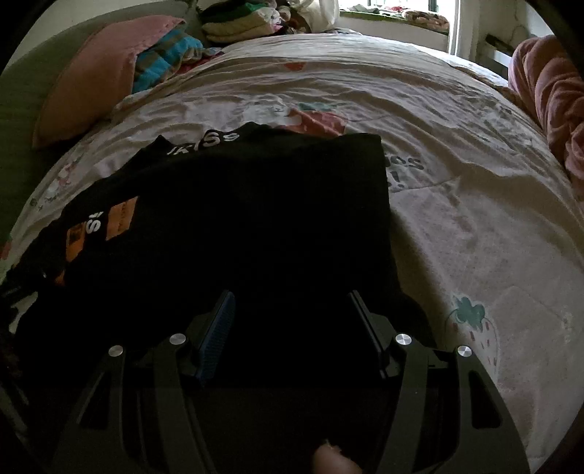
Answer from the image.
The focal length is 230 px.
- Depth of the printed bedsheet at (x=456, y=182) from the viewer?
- 16.6 centimetres
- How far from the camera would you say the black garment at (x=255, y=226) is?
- 14.8 centimetres
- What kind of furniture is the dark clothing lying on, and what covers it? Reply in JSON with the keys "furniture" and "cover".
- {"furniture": "bed", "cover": "printed sheet"}
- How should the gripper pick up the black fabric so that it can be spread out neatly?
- Pinch it gently by an edge or corner and lift slowly so that it doesn't bunch up or catch the sheet below.
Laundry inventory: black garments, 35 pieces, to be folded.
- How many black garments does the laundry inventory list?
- 35 pieces
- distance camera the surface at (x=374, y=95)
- 26.1 centimetres
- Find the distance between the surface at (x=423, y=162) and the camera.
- 18.6 centimetres
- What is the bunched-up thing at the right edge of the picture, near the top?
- It is a bunched piece of pink fabric, like a blanket or duvet.
